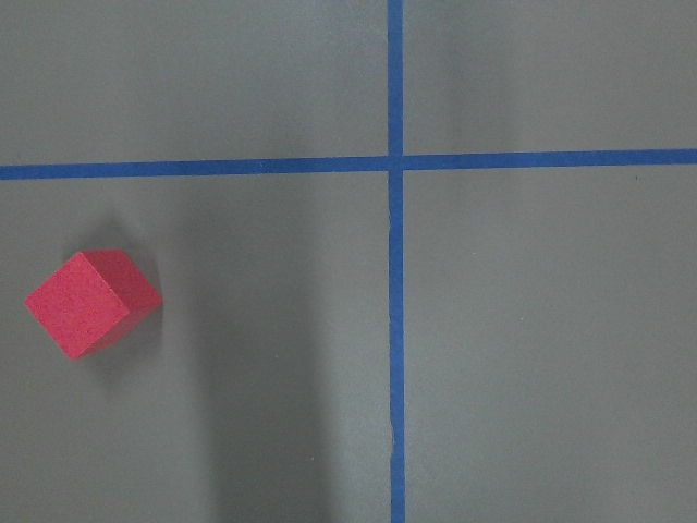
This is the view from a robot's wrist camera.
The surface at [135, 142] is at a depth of 35.3 centimetres.
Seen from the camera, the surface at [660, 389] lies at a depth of 34.9 centimetres.
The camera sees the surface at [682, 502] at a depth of 35.3 centimetres.
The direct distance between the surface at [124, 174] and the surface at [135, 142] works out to 2.4 centimetres.
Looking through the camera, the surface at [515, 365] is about 35.2 centimetres away.
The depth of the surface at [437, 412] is 35.8 centimetres.
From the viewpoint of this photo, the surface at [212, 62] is 34.6 centimetres away.
